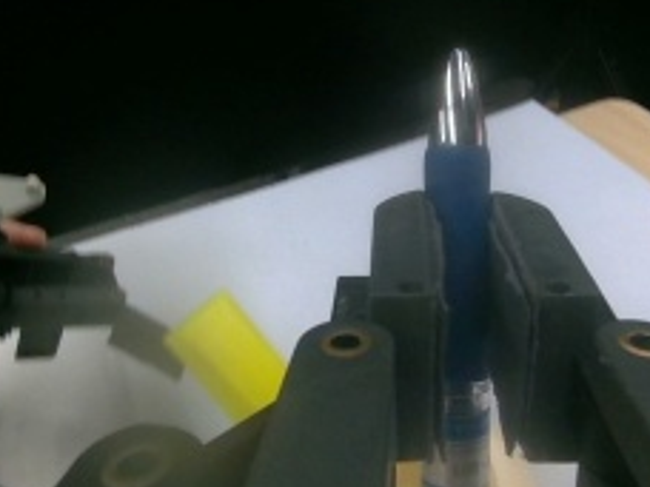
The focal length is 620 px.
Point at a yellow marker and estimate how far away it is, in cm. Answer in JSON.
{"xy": [218, 343], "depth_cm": 18.8}
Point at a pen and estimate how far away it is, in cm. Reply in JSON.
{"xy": [457, 155], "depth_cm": 9.5}
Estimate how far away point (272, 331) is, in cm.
37.7
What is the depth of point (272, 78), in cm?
84.1
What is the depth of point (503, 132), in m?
0.539
